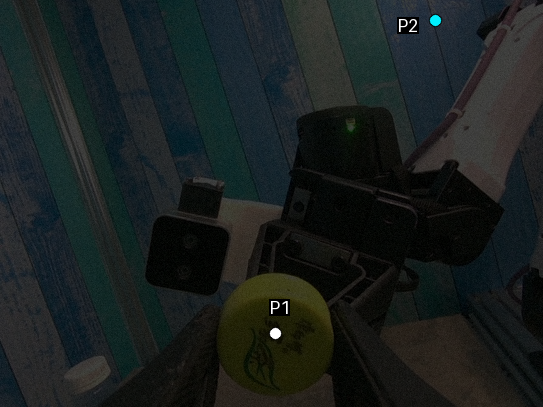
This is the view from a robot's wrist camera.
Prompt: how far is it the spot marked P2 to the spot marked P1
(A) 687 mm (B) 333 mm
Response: A

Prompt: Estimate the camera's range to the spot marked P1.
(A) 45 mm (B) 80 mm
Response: B

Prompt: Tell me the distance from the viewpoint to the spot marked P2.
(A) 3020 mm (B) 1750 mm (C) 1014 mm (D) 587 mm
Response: D

